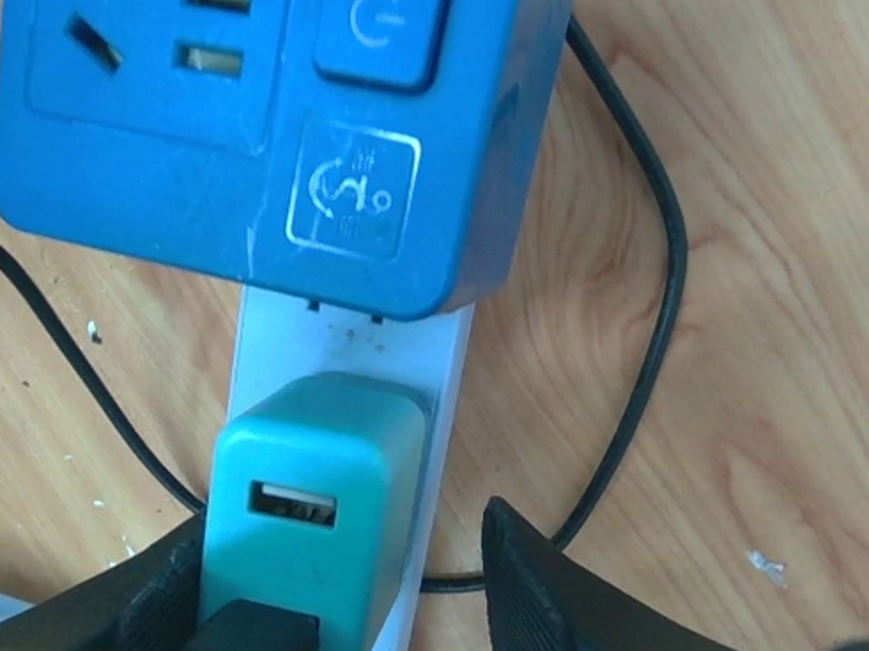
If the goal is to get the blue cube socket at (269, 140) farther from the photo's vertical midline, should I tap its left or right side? right
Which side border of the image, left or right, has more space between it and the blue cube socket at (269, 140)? right
